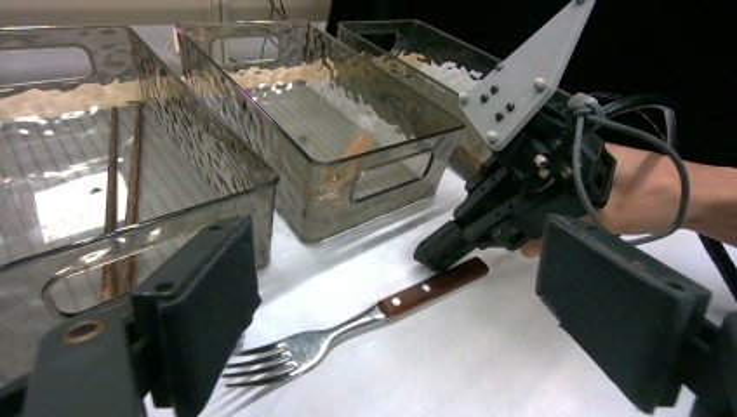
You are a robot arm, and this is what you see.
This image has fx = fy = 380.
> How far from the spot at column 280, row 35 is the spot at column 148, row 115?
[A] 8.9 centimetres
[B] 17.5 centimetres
[B]
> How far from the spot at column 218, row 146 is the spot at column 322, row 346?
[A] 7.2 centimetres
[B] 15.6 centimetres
[B]
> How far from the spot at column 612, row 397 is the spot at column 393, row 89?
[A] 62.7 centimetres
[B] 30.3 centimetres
[B]
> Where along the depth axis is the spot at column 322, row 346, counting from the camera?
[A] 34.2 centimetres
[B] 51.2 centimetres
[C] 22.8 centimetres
[C]
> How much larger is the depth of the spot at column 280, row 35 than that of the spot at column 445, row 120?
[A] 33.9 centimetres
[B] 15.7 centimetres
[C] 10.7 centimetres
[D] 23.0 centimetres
[C]
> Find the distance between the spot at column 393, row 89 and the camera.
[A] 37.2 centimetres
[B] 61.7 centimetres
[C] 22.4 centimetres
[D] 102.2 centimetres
[A]
